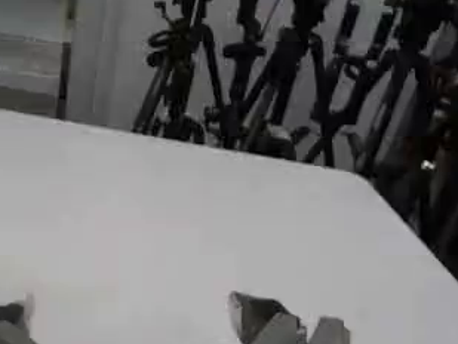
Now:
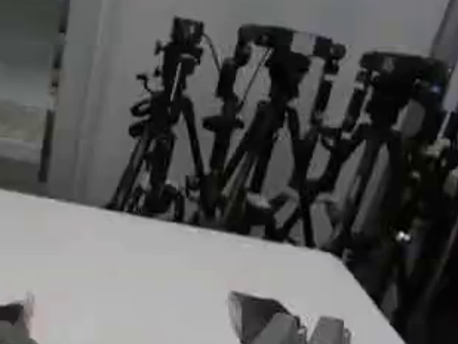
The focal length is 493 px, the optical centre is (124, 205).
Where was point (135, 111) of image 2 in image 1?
[153, 42]
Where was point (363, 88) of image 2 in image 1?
[392, 12]
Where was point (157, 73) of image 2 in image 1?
[176, 0]
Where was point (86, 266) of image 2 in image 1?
[113, 184]
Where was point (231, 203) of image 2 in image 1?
[252, 135]
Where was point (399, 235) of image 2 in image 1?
[424, 163]
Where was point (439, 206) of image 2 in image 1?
out of view
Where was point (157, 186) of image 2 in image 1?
[176, 118]
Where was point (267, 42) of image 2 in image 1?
out of view
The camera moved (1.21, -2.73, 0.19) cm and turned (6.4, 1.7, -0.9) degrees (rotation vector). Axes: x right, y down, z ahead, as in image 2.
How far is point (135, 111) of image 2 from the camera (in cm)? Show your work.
Match in image 1: (153, 42)
Lens distortion: small
Corrected for the turn = (153, 42) rotated by (-6.4, -1.7, 0.9) degrees = (140, 102)
Shift in y = 102 − 111 = -9 px, too small to triangulate
Estimated depth ≈ 132.8 cm
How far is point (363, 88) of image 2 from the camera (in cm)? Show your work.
Match in image 1: (392, 12)
Lens distortion: small
Corrected for the turn = (392, 12) rotated by (-6.4, -1.7, 0.9) degrees = (367, 79)
Shift in y = 79 − 88 = -9 px, too small to triangulate
Estimated depth ≈ 132.6 cm
